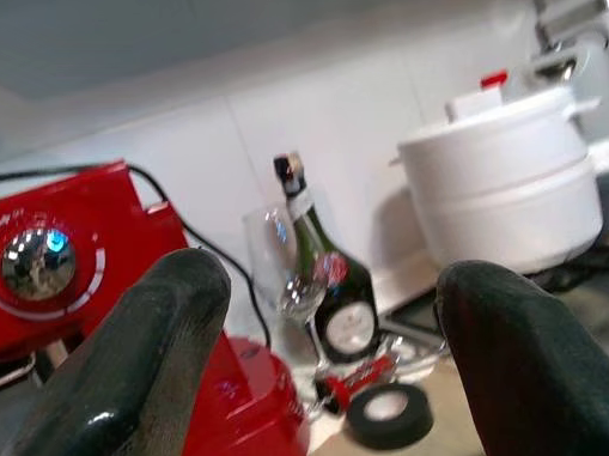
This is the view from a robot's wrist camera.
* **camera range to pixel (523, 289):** 8 cm
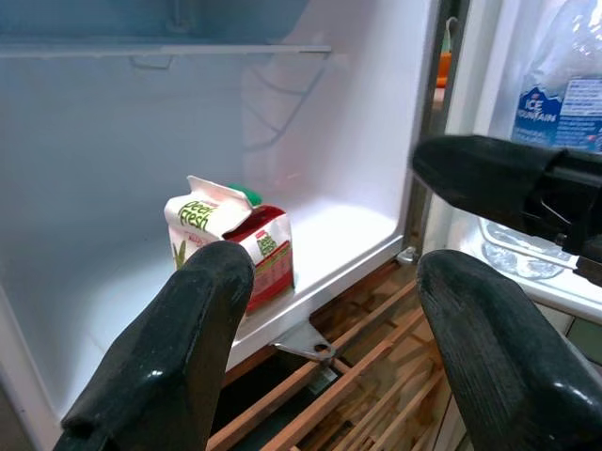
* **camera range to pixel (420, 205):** 42 cm
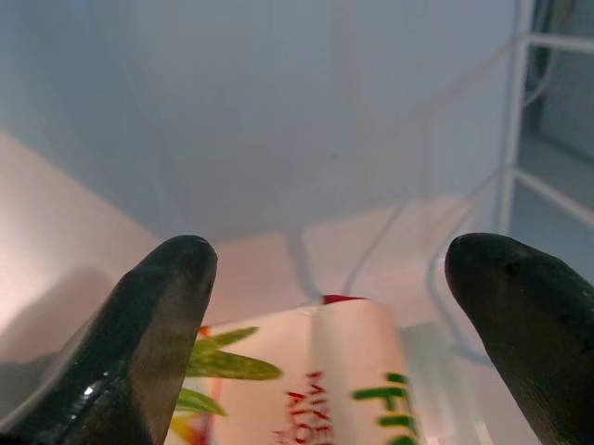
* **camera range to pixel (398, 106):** 20 cm
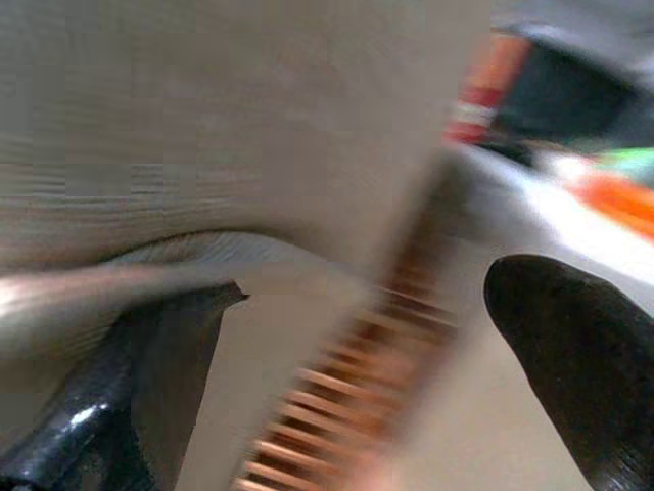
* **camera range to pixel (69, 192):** 7 cm
